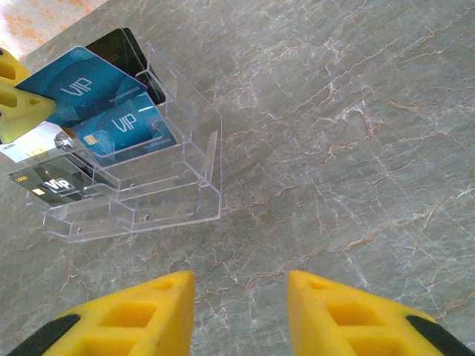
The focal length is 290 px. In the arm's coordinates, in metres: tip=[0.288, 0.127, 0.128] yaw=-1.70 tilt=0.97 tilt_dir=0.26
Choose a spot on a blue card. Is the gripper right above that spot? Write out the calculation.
Blue card: pixel (74, 93)
Going straight down, the gripper lands at: (327, 293)
Error right in the picture ≈ -0.122 m
Error up in the picture ≈ 0.122 m
Picture right, in the arm's axes = (cos(yaw), sin(yaw)) = (cos(-1.70), sin(-1.70)) = (-0.129, -0.992)
Picture up, in the arm's axes = (-sin(yaw), cos(yaw)) = (0.992, -0.129)
Move = error right · picture right + error up · picture up = -0.122 · (-0.129, -0.992) + 0.122 · (0.992, -0.129) = (0.137, 0.105) m
Target = tip + move = (0.288, 0.127) + (0.137, 0.105) = (0.425, 0.232) m
Distance to move = √(0.137² + 0.105²) = 0.173 m
Lined up (within 0.02 m)? 0.173 ≥ 0.02, so no
